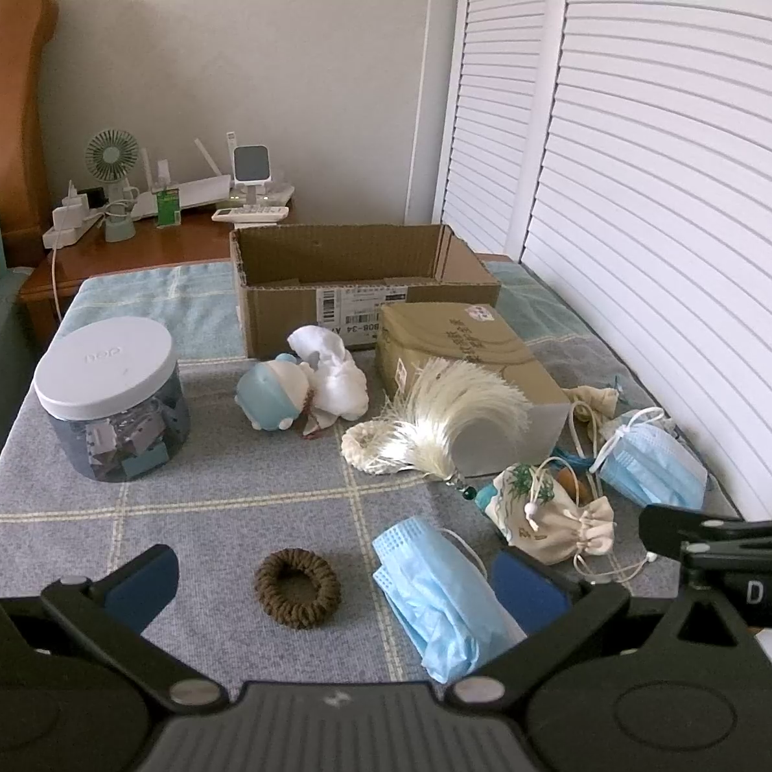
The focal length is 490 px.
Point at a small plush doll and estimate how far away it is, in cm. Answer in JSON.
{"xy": [322, 384], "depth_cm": 33.3}
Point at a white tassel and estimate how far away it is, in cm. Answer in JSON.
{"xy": [415, 431], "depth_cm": 27.4}
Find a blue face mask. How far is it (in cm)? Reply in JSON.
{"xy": [448, 610], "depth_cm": 20.8}
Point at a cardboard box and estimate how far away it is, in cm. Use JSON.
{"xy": [415, 261], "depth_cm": 50.4}
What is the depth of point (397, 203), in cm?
105.0
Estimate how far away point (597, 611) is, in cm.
7.7
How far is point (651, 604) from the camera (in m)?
0.08
